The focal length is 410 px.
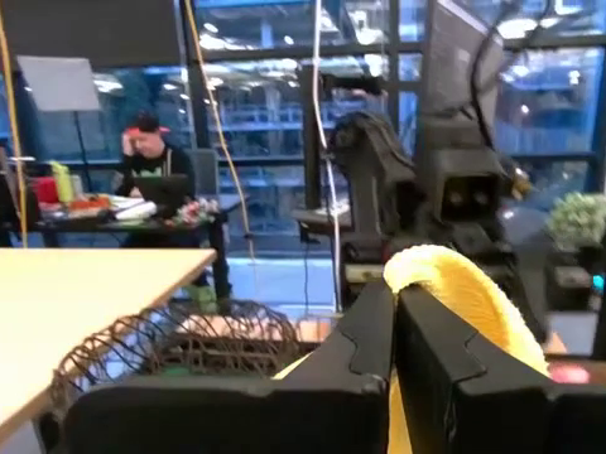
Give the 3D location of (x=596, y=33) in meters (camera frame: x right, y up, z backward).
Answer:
(2.084, 1.381, -2.692)

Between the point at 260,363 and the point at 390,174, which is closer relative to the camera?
the point at 390,174

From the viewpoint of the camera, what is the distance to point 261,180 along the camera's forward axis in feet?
11.473

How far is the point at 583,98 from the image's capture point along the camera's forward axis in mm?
2806

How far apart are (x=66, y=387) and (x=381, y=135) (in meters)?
0.520

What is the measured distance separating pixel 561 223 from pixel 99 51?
11.621 ft

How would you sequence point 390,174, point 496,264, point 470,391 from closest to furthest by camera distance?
point 470,391 < point 496,264 < point 390,174

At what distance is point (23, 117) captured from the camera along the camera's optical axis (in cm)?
350.4

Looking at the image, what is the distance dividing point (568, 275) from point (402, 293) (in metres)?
0.249

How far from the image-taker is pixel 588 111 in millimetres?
2814

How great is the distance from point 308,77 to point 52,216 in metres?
1.737

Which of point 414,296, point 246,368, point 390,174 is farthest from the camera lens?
point 246,368

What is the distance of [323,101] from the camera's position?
106.0 cm

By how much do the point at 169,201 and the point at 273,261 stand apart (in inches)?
51.69

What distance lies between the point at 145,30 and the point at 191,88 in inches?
20.83

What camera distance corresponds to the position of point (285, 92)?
3.340m

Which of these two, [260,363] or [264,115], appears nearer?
[260,363]

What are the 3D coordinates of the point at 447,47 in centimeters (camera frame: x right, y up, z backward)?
(31.0, 38.5, -84.6)

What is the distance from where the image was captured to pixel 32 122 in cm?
351.3

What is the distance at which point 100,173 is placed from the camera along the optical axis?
359.4 centimetres

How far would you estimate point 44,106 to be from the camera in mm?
3277

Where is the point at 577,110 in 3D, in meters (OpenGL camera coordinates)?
(2.044, 0.872, -2.837)

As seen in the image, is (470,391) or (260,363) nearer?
(470,391)
